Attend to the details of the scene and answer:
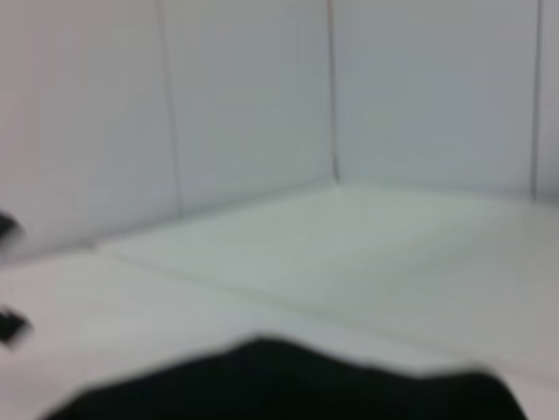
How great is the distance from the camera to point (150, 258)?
80.1 cm

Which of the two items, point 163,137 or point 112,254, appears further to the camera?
point 163,137

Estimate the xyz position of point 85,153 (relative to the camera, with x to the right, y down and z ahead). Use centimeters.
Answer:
(-28.2, -8.2, 89.2)

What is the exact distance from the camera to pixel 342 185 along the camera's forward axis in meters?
1.242

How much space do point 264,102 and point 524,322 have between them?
71.2cm

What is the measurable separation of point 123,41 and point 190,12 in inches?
5.38

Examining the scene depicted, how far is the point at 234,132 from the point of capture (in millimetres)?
1090

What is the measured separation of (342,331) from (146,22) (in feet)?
2.021

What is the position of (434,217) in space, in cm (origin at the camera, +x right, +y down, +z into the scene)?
(23.9, 1.1, 93.6)

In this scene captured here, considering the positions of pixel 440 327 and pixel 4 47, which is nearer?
pixel 440 327

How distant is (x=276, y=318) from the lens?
57.2cm

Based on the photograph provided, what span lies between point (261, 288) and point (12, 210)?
388 millimetres

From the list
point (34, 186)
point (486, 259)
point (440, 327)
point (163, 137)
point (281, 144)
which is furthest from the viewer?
point (281, 144)

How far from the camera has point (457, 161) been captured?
1111 millimetres

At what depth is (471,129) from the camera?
108.0 cm

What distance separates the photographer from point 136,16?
92.1 cm

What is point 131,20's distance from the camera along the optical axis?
3.000ft
